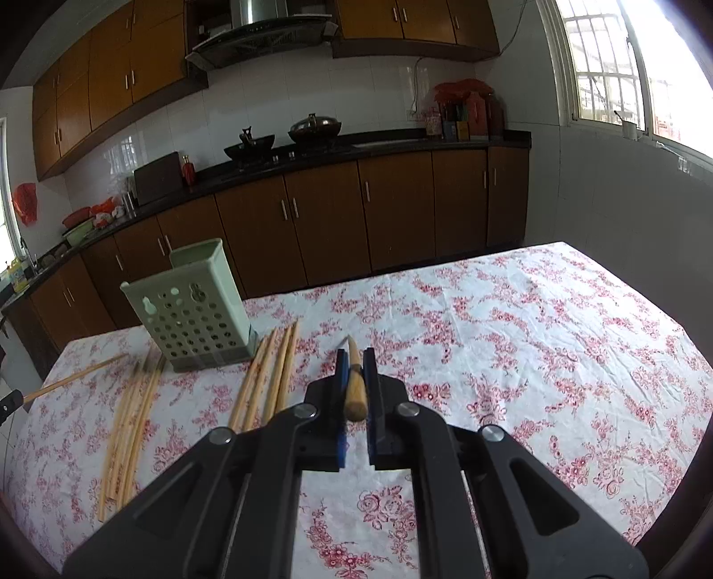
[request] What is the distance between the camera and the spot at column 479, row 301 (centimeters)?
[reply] 35.9 cm
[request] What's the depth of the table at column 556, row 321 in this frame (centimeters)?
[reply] 29.3 cm
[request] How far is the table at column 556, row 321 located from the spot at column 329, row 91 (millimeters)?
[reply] 1879 mm
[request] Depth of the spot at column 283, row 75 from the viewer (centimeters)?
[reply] 136.3 cm
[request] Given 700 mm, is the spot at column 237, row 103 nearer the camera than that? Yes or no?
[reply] No
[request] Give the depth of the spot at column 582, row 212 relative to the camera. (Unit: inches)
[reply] 42.6 in
